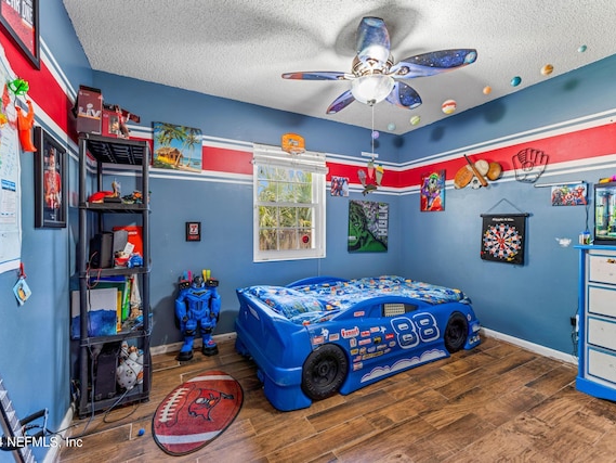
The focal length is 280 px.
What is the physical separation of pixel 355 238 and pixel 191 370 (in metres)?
2.61

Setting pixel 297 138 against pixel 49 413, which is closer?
pixel 49 413

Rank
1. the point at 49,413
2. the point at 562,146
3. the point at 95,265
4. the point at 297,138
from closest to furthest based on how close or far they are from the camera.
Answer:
1. the point at 49,413
2. the point at 95,265
3. the point at 562,146
4. the point at 297,138

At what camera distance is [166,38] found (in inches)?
86.8

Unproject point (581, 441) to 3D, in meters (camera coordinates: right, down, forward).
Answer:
(1.64, 1.26, 1.64)

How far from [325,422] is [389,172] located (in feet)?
11.7

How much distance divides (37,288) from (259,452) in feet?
4.76

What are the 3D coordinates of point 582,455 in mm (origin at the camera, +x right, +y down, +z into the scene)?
(1547, 1260, 1541)

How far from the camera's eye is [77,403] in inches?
73.7

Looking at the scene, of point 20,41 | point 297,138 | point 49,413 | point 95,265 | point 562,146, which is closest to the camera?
point 20,41

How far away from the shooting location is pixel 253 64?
2542 millimetres

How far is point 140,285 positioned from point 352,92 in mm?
2698

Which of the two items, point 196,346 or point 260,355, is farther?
point 196,346

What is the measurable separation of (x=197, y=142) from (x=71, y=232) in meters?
1.56

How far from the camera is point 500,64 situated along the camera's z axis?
251 centimetres

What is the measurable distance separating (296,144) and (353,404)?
291 centimetres

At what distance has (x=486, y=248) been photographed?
328cm

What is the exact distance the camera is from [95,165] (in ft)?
8.34

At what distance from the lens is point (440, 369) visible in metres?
2.49

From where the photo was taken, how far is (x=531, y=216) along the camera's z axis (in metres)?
2.91

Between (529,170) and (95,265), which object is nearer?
(95,265)

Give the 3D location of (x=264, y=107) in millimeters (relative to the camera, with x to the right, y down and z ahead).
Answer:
(-533, -1527, 3413)

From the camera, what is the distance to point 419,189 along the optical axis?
415cm
